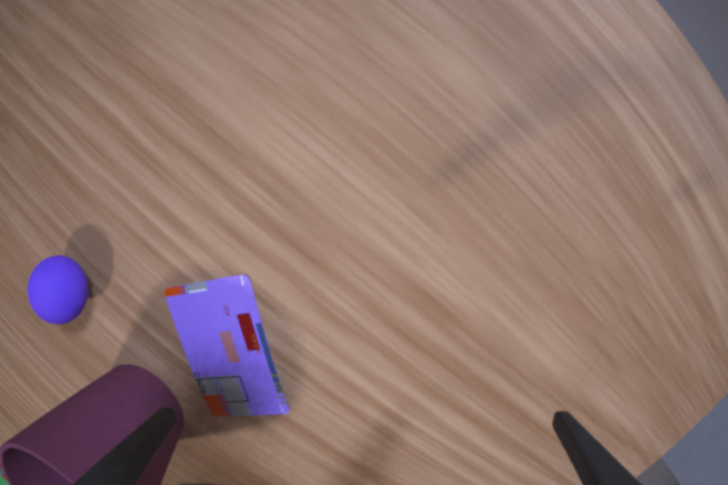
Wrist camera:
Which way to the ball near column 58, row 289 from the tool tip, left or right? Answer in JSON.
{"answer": "left"}
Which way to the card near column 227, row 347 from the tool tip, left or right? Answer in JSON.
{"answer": "left"}
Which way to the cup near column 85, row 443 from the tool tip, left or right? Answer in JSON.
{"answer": "left"}
